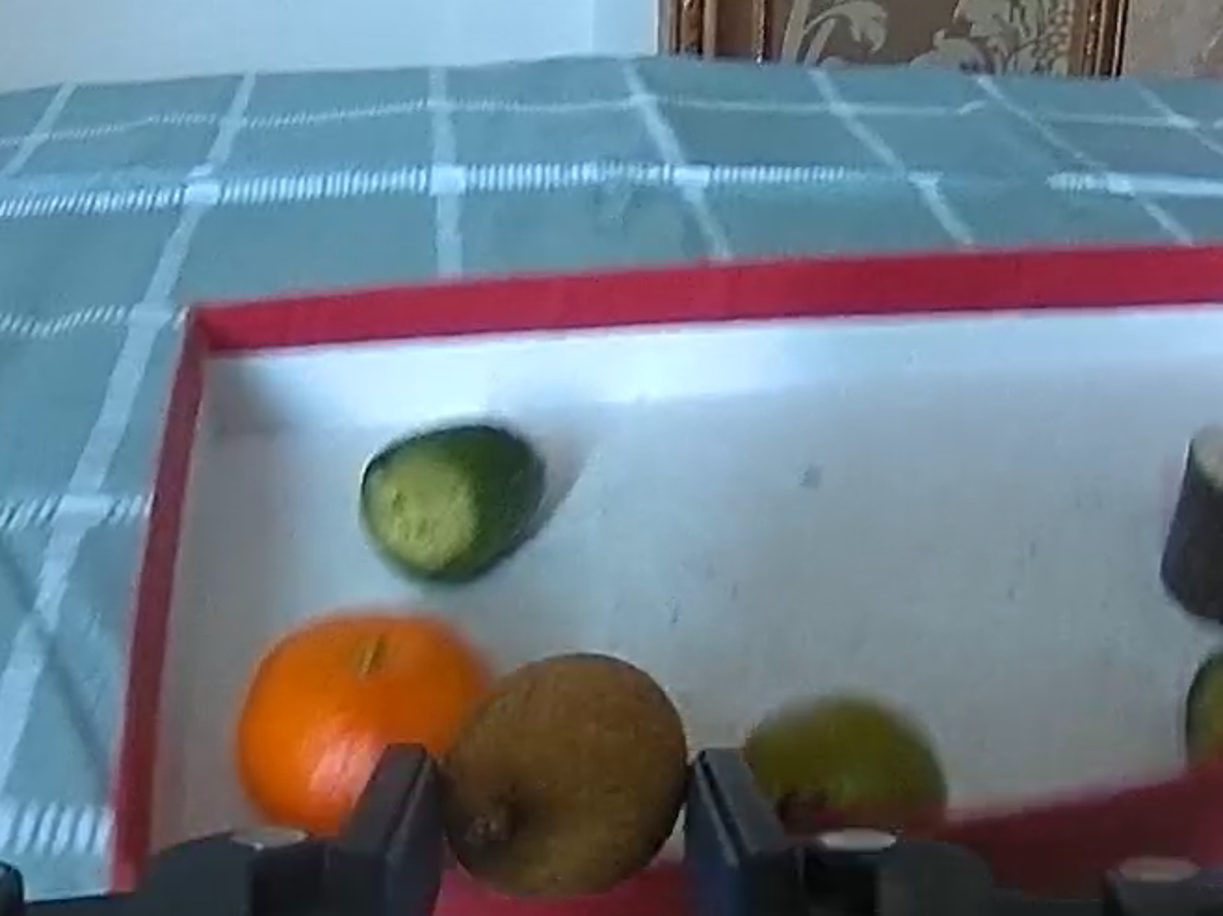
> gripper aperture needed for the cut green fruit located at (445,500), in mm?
For the cut green fruit located at (445,500), the width is 37 millimetres.
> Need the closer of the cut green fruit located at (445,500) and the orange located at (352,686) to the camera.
Of the two, the cut green fruit located at (445,500) and the orange located at (352,686), the one nearest the camera is the orange.
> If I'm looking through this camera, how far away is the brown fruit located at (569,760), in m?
From where the picture was taken, the brown fruit located at (569,760) is about 0.147 metres away.
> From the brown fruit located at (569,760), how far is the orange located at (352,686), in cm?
From the brown fruit located at (569,760) to the orange located at (352,686) it is 6.5 centimetres.
